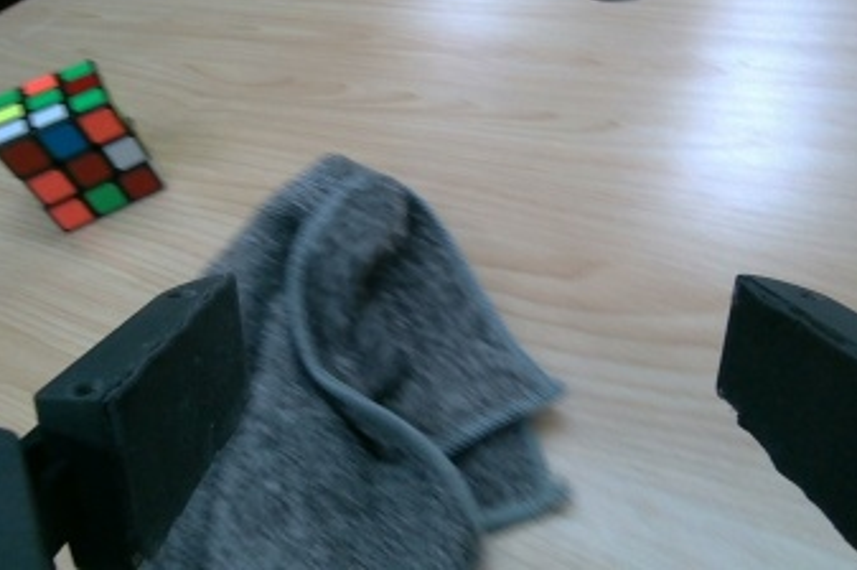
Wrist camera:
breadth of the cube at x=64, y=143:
5.7 centimetres
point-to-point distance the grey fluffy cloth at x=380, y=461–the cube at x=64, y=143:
21.8 centimetres
